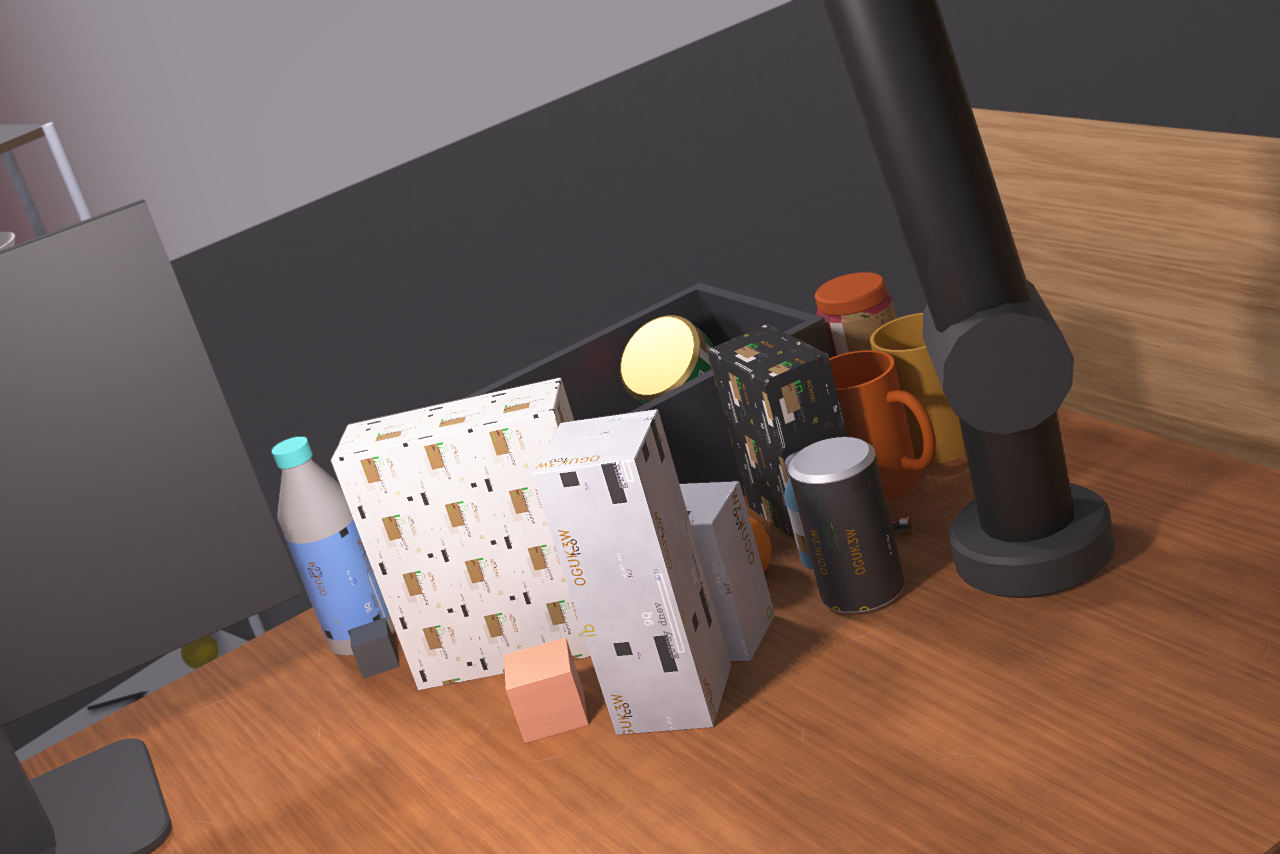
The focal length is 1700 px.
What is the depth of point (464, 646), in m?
1.336
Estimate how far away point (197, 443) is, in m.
1.255
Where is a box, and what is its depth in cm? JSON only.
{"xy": [774, 410], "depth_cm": 134.7}
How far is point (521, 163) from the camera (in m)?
5.726
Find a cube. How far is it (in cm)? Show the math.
Location: (545, 690)
Opposite edges: (532, 647), (557, 733)
Size in pixels = sqrt((557 - 532)^2 + (733 - 647)^2) = 90 px
Physical size: about 6.6 cm
Depth = focal length * physical size / size in pixels = 1700 * 6.6 / 90 = 124.7 cm
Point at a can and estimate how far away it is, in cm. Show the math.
Location: (847, 525)
Opposite edges: (826, 439), (866, 612)
Size in pixels = sqrt((866 - 826)^2 + (612 - 439)^2) = 178 px
Physical size: about 13.4 cm
Depth = focal length * physical size / size in pixels = 1700 * 13.4 / 178 = 128.0 cm
